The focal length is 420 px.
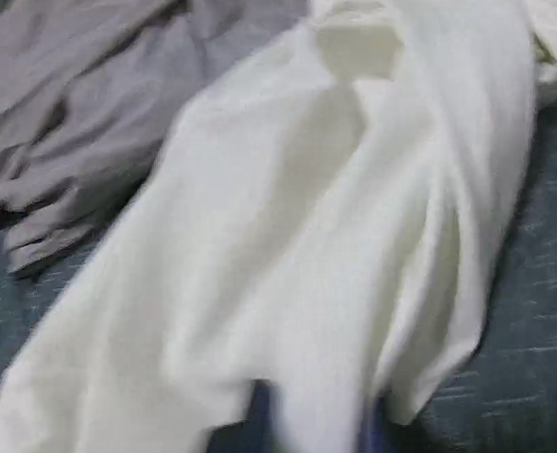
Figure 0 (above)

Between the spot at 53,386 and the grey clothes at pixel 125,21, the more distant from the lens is the grey clothes at pixel 125,21.
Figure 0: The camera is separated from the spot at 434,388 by 13 cm.
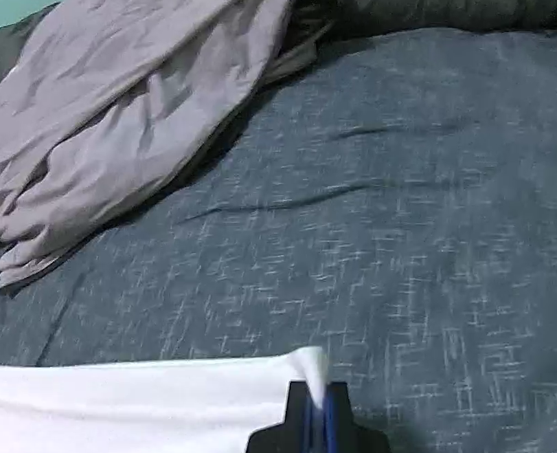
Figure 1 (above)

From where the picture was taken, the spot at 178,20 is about 44 cm away.
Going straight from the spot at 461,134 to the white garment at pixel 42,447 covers 37 cm.
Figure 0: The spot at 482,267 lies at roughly 13 cm from the camera.
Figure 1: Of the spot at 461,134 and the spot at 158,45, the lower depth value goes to the spot at 461,134.
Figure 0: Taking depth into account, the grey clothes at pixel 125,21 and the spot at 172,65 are 8 cm apart.
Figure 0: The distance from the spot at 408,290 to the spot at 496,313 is 5 cm.
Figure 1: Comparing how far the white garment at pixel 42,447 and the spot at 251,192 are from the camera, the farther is the spot at 251,192.
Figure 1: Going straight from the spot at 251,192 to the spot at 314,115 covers 13 cm.
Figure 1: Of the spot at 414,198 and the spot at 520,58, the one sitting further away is the spot at 520,58.
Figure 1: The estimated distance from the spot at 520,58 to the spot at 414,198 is 30 cm.
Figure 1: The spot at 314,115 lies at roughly 40 cm from the camera.
